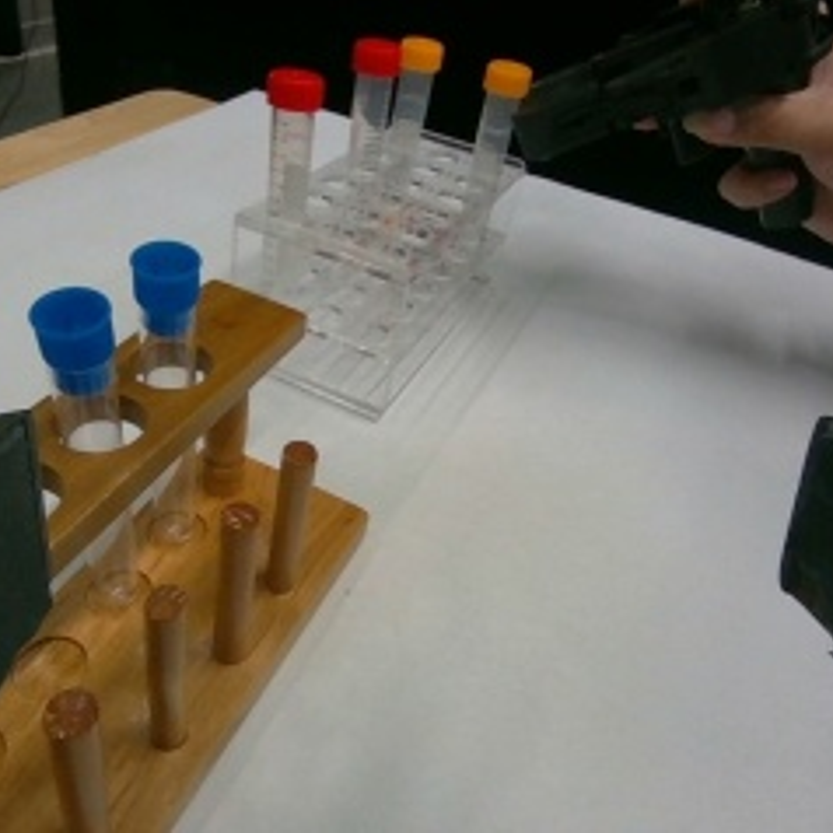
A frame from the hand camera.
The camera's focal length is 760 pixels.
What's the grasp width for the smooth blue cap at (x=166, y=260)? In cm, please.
Something like 1.4 cm.
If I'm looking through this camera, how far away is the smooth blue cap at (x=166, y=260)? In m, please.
It's roughly 0.180 m from the lens.
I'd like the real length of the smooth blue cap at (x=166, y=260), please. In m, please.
Approximately 0.022 m.
